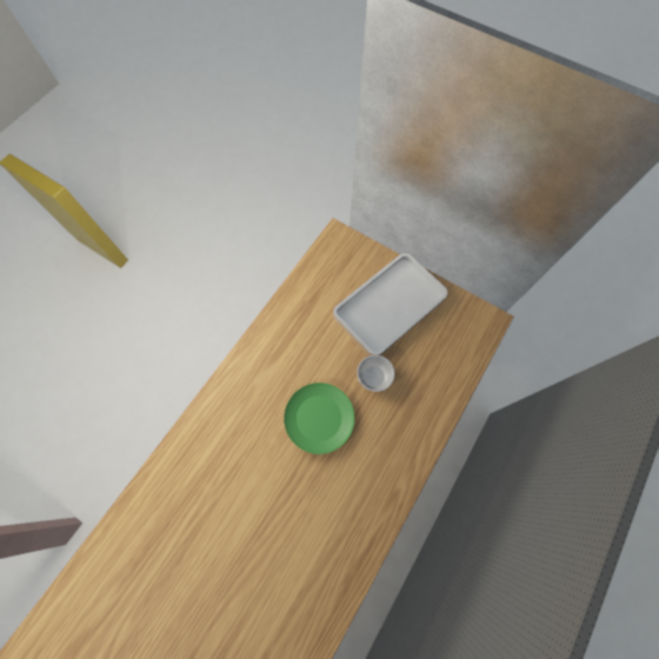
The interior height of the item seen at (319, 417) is 1.6 centimeters.
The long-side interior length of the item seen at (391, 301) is 28.1 centimeters.
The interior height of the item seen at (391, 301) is 2.4 centimeters.
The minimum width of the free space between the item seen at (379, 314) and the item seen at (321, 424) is 12.7 centimeters.
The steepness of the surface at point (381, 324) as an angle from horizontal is 0 deg.
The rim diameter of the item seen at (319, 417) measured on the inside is 18.1 centimeters.
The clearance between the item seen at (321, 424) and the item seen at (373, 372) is 4.8 centimeters.
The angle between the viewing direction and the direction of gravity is 21 deg.
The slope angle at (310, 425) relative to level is 0 deg.
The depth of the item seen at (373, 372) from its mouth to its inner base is 3.8 centimeters.
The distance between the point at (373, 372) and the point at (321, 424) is 19.8 centimeters.
